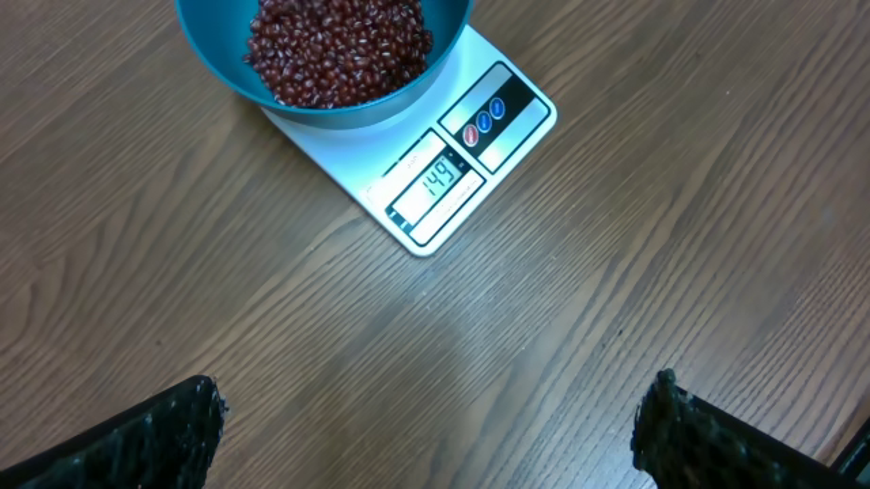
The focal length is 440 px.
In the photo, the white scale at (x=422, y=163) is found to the left of the gripper.
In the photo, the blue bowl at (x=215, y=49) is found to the left of the gripper.
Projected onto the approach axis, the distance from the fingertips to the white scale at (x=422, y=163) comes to 0.236 metres.
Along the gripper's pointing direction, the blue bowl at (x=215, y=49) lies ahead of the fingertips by 0.209 metres.
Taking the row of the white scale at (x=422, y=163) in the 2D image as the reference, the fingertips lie below it.
